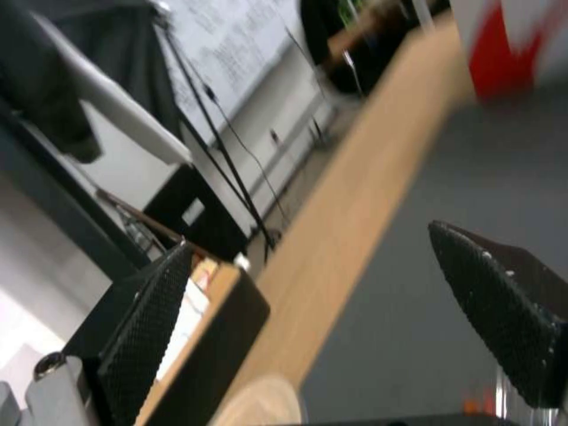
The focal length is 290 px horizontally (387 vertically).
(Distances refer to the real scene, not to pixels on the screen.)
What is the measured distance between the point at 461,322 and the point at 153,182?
2.317 m

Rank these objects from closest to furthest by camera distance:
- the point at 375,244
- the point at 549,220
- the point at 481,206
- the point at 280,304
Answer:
the point at 549,220
the point at 481,206
the point at 375,244
the point at 280,304

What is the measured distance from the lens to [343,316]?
1.133 ft

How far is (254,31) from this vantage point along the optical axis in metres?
2.378

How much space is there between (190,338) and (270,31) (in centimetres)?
241.1

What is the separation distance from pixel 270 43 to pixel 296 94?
0.454 metres

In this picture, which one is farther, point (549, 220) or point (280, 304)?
point (280, 304)

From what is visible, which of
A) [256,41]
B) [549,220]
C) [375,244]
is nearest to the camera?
[549,220]

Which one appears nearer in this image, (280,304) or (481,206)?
(481,206)

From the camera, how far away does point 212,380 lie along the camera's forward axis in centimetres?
41.5

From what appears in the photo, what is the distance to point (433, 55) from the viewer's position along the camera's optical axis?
0.515m

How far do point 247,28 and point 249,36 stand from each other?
0.173 ft

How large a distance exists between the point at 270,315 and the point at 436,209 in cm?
26.3

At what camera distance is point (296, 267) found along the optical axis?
474mm

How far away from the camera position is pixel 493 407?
0.204 m

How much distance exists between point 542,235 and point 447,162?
0.134 m

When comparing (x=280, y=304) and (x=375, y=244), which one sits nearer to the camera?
(x=375, y=244)

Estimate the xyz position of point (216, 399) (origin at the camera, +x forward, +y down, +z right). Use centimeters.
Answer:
(42.1, 20.3, -9.7)

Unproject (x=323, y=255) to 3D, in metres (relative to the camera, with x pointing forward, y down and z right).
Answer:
(0.437, 0.046, 0.062)

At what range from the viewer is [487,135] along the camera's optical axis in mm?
333

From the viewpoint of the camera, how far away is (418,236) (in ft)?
1.076

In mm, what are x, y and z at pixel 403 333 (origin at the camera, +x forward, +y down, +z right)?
(280, 87, 118)

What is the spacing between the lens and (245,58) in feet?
7.792
